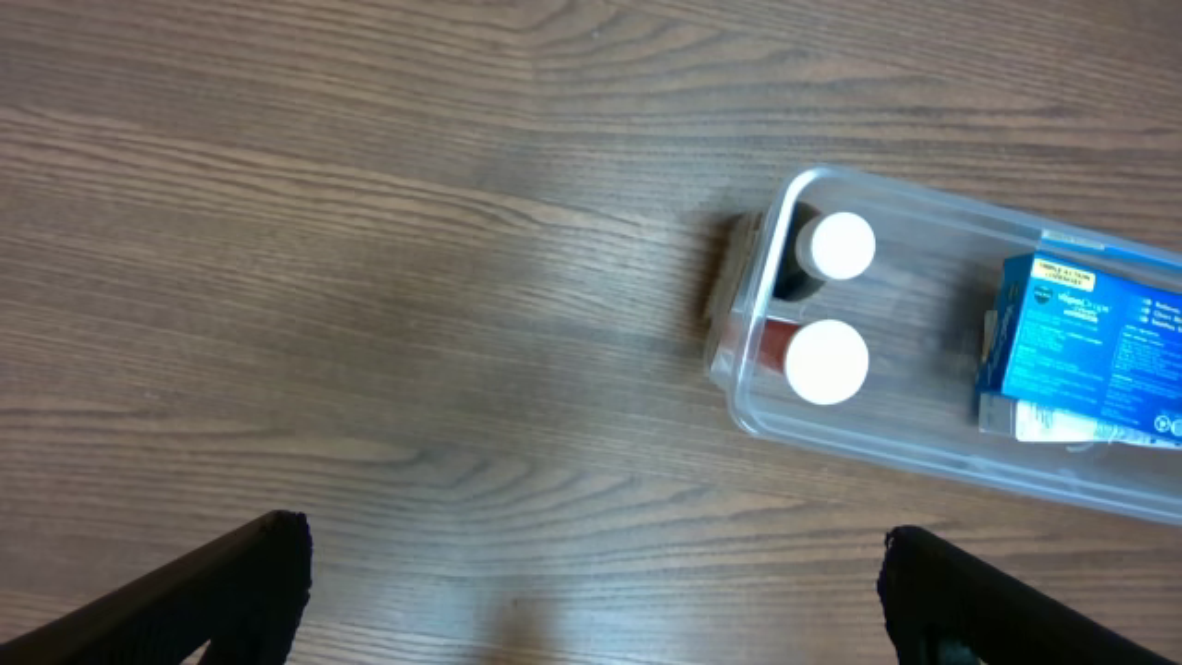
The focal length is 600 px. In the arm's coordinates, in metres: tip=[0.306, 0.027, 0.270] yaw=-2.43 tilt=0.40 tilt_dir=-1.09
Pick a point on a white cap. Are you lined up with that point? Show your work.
White cap: pixel (826, 359)
Where the gripper would land: (547, 356)
Offset right in the picture ≈ 0.109 m
Offset up in the picture ≈ 0.014 m
Picture right, in the arm's axes = (cos(yaw), sin(yaw)) = (cos(-2.43), sin(-2.43)) = (-0.757, -0.653)
Picture up, in the arm's axes = (-sin(yaw), cos(yaw)) = (0.653, -0.757)
Move = offset right · picture right + offset up · picture up = 0.109 · (-0.757, -0.653) + 0.014 · (0.653, -0.757) = (-0.073, -0.082) m
New position = tip + move = (0.306, 0.027) + (-0.073, -0.082) = (0.233, -0.055) m
Length of the move = √((-0.073)² + (-0.082)²) = 0.110 m
Lined up (within 0.02 m)? 0.110 ≥ 0.02, so no
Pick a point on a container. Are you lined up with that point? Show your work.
Container: pixel (916, 303)
Where the gripper would land: (547, 356)
Offset right in the picture ≈ 0.241 m
Offset up in the picture ≈ 0.036 m
Picture right, in the arm's axes = (cos(yaw), sin(yaw)) = (cos(-2.43), sin(-2.43)) = (-0.757, -0.653)
Picture up, in the arm's axes = (-sin(yaw), cos(yaw)) = (0.653, -0.757)
Move = offset right · picture right + offset up · picture up = 0.241 · (-0.757, -0.653) + 0.036 · (0.653, -0.757) = (-0.159, -0.185) m
New position = tip + move = (0.306, 0.027) + (-0.159, -0.185) = (0.147, -0.158) m
Length of the move = √((-0.159)² + (-0.185)²) = 0.244 m
Lined up (within 0.02 m)? 0.244 ≥ 0.02, so no
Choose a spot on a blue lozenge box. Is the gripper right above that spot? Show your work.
Blue lozenge box: pixel (1085, 350)
Where the gripper would land: (547, 356)
Offset right in the picture ≈ 0.296 m
Offset up in the picture ≈ 0.013 m
Picture right, in the arm's axes = (cos(yaw), sin(yaw)) = (cos(-2.43), sin(-2.43)) = (-0.757, -0.653)
Picture up, in the arm's axes = (-sin(yaw), cos(yaw)) = (0.653, -0.757)
Move = offset right · picture right + offset up · picture up = 0.296 · (-0.757, -0.653) + 0.013 · (0.653, -0.757) = (-0.216, -0.203) m
New position = tip + move = (0.306, 0.027) + (-0.216, -0.203) = (0.090, -0.176) m
Length of the move = √((-0.216)² + (-0.203)²) = 0.296 m
Lined up (within 0.02 m)? 0.296 ≥ 0.02, so no
